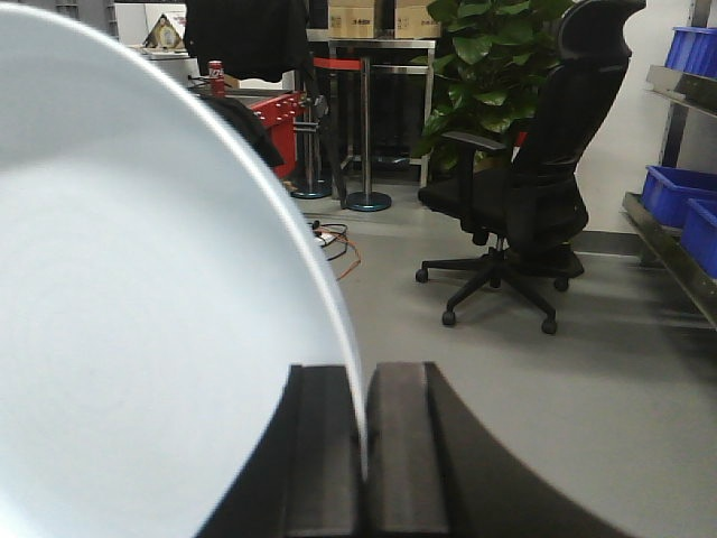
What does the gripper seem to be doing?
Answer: It seems to be holding a large, round white object.
Is the gap between the camera and the point at (x=681, y=330) smaller than 100 centimetres? Return JSON.
Answer: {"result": false}
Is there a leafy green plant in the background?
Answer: Yes, there is.
At what distance from the camera does the plate seen at (x=147, y=315) appear in cm? Return JSON.
Answer: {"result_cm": 15}
i need the depth for the point at (x=421, y=284)
Use cm. Return JSON.
Answer: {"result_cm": 253}
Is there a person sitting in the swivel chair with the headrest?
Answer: No, it's empty.
Range to the spot seen at (x=515, y=214) in cm? Return JSON.
Answer: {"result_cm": 200}
